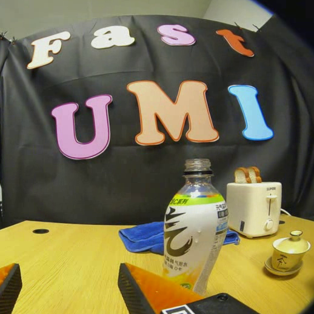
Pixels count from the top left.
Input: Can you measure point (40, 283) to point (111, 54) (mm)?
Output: The real-world distance between point (40, 283) and point (111, 54) is approximately 1279 millimeters.
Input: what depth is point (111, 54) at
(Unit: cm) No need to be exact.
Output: Along the camera's viewing axis, point (111, 54) is 104 centimeters out.
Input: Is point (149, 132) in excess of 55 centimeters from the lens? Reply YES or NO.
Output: YES
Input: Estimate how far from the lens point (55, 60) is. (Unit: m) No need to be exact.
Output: The estimated depth of point (55, 60) from the camera is 1.03 meters.
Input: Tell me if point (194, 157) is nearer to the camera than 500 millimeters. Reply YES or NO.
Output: NO
